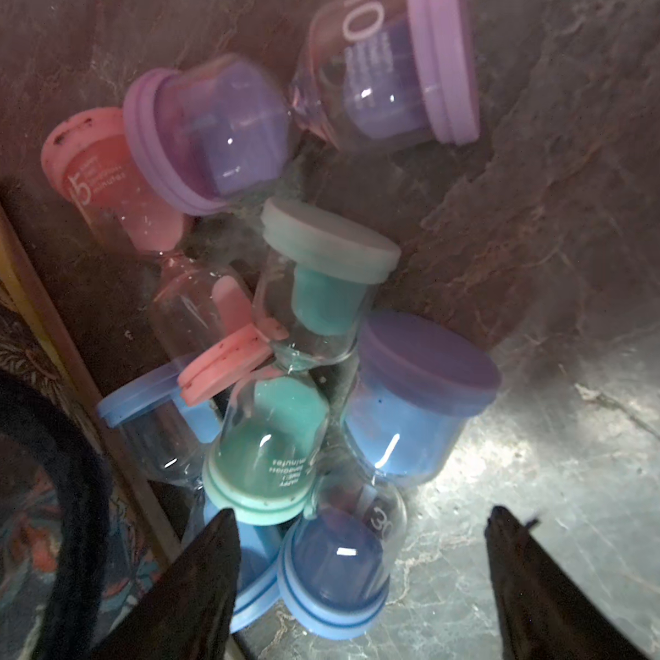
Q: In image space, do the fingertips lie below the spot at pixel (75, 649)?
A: No
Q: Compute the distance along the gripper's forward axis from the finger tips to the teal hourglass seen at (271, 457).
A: Approximately 1.4in
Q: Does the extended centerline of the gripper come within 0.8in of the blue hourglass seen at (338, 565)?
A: No
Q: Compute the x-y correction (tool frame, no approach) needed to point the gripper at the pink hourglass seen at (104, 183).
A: Left by 3.5in, then up by 2.8in
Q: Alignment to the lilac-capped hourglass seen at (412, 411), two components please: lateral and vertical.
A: Right by 0.5in, then up by 1.0in
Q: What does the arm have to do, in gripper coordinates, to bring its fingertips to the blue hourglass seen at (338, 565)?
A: Left by 0.3in, then down by 1.6in, then forward by 0.7in
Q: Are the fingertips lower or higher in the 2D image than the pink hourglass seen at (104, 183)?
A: Lower
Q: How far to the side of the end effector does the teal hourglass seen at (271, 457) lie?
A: Left by 1.2in
